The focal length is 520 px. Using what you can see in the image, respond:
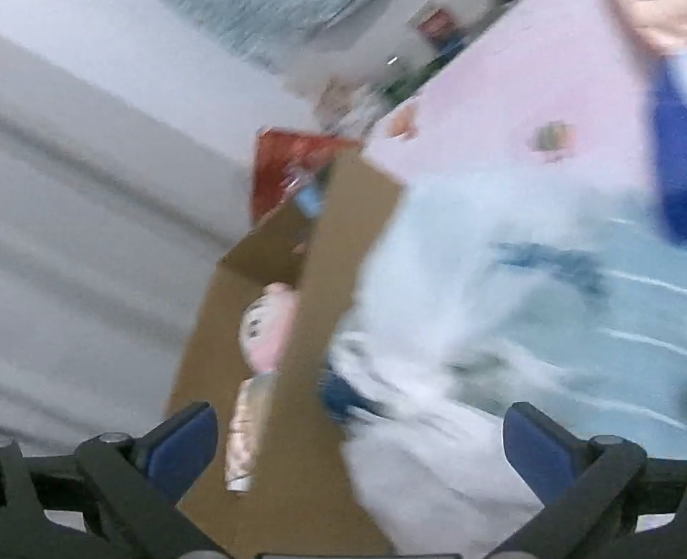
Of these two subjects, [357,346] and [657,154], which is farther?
[357,346]

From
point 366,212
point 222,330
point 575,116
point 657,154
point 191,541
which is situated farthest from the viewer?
point 222,330

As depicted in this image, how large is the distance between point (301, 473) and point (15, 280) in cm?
152.5

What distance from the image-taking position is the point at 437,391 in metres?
0.26

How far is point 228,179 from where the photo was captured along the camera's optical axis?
186.2 cm

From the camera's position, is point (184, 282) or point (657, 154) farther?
point (184, 282)

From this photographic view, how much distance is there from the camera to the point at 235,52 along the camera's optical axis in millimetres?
1851

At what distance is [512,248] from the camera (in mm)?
276

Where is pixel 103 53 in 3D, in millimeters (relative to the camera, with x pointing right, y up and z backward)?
(-934, 881, -1751)

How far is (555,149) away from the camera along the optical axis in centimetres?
38.9

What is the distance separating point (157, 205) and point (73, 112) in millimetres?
464

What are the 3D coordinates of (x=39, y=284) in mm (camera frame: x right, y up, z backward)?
(-983, -6, -1497)

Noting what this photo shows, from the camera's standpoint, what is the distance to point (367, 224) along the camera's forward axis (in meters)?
0.47

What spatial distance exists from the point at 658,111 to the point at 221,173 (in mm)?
1750

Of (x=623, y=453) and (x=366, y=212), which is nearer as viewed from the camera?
(x=623, y=453)

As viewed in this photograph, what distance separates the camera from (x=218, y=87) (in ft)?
6.46

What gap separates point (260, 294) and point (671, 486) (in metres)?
0.63

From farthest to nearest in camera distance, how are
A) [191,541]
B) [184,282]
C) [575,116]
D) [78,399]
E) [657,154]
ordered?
1. [184,282]
2. [78,399]
3. [575,116]
4. [657,154]
5. [191,541]

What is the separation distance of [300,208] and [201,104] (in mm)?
1655

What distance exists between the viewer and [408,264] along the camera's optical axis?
0.30 metres

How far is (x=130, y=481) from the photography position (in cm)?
7.5

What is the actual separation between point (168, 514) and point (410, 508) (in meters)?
0.23

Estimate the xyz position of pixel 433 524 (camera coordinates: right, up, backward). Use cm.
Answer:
(4.8, -13.3, -26.0)
